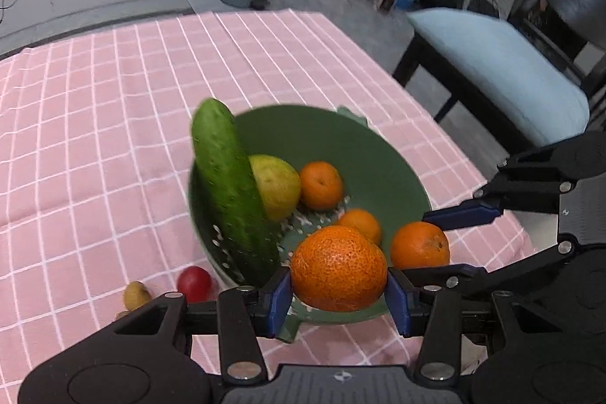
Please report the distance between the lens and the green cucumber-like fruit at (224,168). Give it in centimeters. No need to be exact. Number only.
21
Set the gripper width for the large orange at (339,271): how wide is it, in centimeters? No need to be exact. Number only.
4
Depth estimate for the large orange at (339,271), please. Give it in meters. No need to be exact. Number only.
0.14
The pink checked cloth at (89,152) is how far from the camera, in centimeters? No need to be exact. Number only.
27
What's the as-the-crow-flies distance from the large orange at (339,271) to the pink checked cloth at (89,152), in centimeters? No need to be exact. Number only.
31
